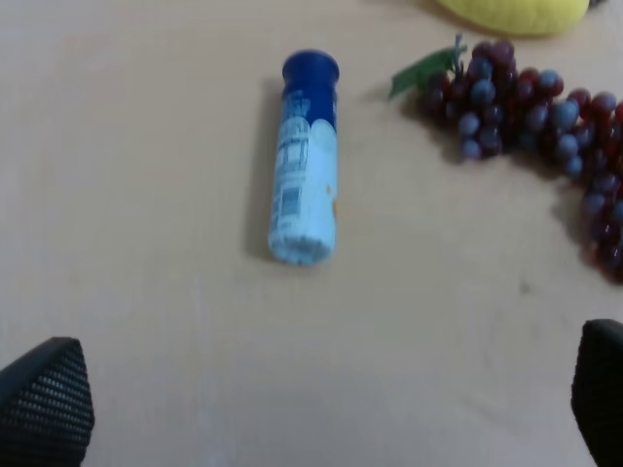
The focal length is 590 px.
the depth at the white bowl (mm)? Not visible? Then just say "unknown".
unknown
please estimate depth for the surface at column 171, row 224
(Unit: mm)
471 mm.
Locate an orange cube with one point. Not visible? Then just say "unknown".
unknown
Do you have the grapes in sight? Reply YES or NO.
YES.
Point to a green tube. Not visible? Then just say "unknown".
unknown
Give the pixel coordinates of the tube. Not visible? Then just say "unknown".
column 305, row 195
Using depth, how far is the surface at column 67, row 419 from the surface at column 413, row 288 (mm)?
356 mm.
